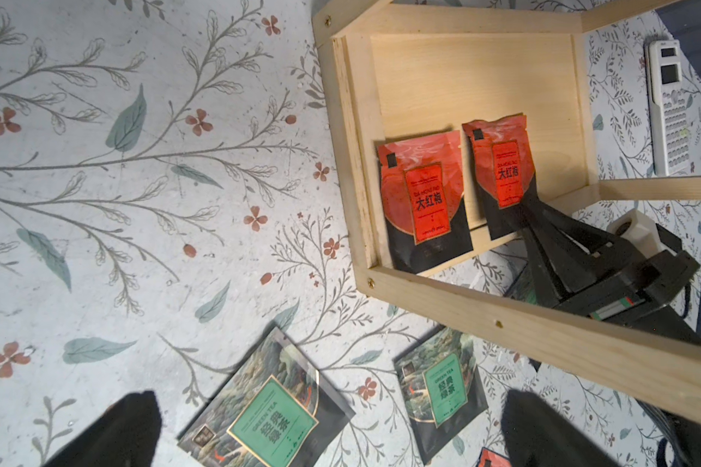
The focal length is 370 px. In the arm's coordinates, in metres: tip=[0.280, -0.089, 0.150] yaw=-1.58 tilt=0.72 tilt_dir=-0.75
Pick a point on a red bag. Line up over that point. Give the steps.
Red bag: pixel (422, 181)
Spot straight below the gripper: (207, 303)
Offset right in the image ≈ 0.141 m
Offset up in the image ≈ 0.070 m
Image right, in the arm's axes = (cos(yaw), sin(yaw)) = (cos(-1.58), sin(-1.58)) = (-0.009, -1.000)
Image up, in the arm's axes = (-sin(yaw), cos(yaw)) = (1.000, -0.009)
Move = offset right × image right + offset up × image up = 0.141 × (-0.009, -1.000) + 0.070 × (1.000, -0.009) = (0.069, -0.142) m
Goal = tip + move = (0.280, -0.089) + (0.069, -0.142) = (0.349, -0.231) m
Length of the move = √(0.069² + (-0.142)²) = 0.158 m
Lined up already (within 0.02 m)? 0.158 ≥ 0.02, so no
